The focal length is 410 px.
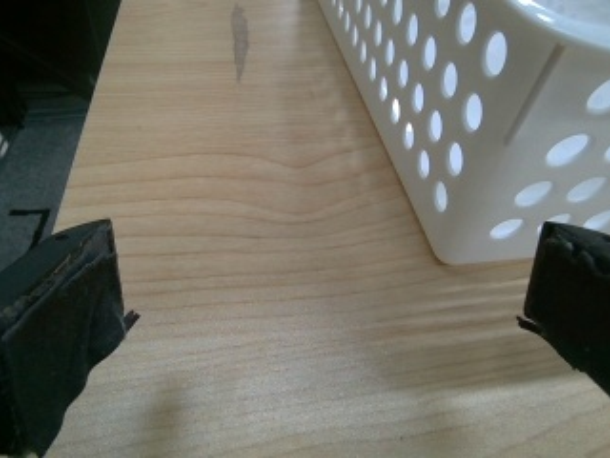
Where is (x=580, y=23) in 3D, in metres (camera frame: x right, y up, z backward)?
(0.048, 0.036, -0.074)

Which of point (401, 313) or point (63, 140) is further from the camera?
point (63, 140)

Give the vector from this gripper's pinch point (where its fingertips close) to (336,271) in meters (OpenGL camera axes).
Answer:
(0.007, -0.008, -0.023)

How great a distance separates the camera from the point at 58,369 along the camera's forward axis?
6.4 cm

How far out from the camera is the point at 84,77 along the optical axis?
117.7 cm

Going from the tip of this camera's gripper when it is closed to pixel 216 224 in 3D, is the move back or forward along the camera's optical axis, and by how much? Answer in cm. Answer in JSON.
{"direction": "forward", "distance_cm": 3.2}

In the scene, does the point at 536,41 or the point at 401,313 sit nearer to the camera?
the point at 536,41

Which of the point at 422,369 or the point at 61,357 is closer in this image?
the point at 61,357

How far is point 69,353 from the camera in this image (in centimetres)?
6.8

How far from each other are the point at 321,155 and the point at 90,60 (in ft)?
4.05

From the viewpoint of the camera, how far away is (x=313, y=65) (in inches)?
8.63

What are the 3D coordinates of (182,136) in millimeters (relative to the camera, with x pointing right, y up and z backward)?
(-53, 40, -175)

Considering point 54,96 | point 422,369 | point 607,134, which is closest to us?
point 607,134

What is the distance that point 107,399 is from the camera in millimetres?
105

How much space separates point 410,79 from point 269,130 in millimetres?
67

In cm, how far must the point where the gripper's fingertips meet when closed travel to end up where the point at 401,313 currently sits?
3.6

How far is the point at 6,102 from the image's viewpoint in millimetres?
1117

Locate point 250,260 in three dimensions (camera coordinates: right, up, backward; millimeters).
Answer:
(-18, -10, -136)

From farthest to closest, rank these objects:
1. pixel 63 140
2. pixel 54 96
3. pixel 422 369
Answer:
pixel 54 96, pixel 63 140, pixel 422 369

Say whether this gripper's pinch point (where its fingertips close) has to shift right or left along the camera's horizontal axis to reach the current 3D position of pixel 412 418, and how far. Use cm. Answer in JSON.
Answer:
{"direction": "right", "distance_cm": 2.4}

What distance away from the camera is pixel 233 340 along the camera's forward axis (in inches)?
4.65

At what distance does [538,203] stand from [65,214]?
15.2cm

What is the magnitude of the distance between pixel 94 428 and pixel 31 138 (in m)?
1.31

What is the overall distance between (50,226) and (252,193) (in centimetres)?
97.5

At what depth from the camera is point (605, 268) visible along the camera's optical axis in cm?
7.4

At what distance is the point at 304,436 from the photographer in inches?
4.08

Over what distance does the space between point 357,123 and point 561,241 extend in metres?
0.12
